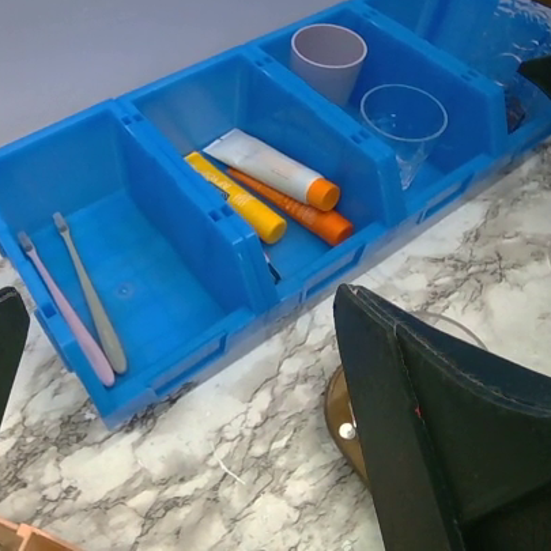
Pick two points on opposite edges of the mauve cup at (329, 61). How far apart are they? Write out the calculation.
Physical size ≈ 7.8 cm
Edge pixels: (291, 46), (358, 73)
Apparent size = √((358 - 291)² + (73 - 46)²) = 72 px
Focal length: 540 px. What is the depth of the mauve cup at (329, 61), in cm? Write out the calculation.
Distance from the camera = focal length × physical size / apparent size = 540 × 7.8 / 72 = 58.5 cm
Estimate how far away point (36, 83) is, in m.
0.597
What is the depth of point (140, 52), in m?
0.644
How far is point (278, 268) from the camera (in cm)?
51.3
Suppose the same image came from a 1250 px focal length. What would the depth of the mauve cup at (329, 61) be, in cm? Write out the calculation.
Distance from the camera = focal length × physical size / apparent size = 1250 × 7.8 / 72 = 135.4 cm
